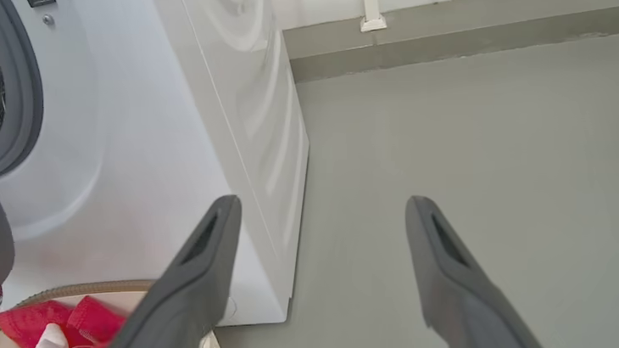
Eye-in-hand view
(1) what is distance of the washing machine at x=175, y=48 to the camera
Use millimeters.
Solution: Around 345 millimeters.
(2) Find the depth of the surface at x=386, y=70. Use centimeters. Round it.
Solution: I'd estimate 122 centimeters.
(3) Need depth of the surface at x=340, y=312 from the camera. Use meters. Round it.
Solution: Roughly 0.60 meters.
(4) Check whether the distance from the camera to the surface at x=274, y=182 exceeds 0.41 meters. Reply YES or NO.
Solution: YES
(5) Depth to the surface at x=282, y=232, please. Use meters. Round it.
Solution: I'd say 0.62 meters.
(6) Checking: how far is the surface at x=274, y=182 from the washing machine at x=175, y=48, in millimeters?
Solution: About 287 millimeters, straight-line.
